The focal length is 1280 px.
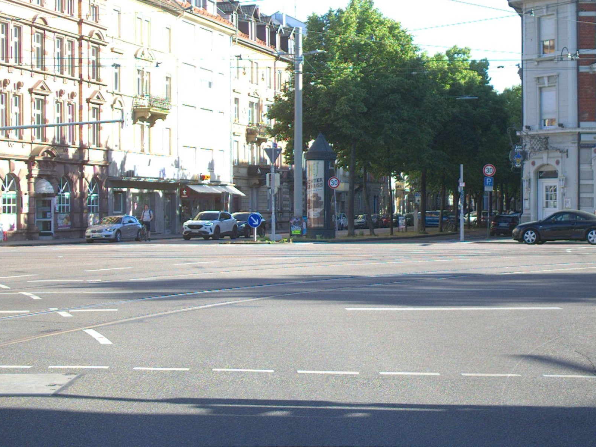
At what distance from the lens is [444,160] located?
79.3 meters

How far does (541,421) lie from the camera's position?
8.86m

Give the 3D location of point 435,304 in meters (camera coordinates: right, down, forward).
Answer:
(1.93, 1.13, 17.96)

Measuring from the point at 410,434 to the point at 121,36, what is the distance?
70652mm

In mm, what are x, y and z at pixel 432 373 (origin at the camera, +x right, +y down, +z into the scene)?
(1165, 1288, 11068)

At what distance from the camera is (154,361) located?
1154cm

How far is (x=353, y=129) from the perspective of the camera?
69.6 m

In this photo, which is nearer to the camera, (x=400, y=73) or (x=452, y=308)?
(x=452, y=308)

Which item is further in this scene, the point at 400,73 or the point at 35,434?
the point at 400,73

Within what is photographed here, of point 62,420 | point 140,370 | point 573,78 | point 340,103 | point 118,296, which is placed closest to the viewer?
point 62,420

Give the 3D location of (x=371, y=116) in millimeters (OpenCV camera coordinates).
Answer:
(3968, -5734, 68556)

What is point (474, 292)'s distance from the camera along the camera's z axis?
20061 mm

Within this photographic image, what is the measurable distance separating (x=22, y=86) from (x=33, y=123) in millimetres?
2292

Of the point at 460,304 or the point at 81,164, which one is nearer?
the point at 460,304

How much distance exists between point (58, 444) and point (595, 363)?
5.94 metres

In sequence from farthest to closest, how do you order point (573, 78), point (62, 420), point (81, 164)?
point (81, 164) → point (573, 78) → point (62, 420)

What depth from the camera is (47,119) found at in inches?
2697

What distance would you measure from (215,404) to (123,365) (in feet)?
6.68

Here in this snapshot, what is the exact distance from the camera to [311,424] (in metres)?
8.48

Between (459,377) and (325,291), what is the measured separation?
9.06m

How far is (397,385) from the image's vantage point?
34.0 ft

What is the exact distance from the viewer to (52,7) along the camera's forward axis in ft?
226

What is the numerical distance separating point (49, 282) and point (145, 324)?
7.98 m
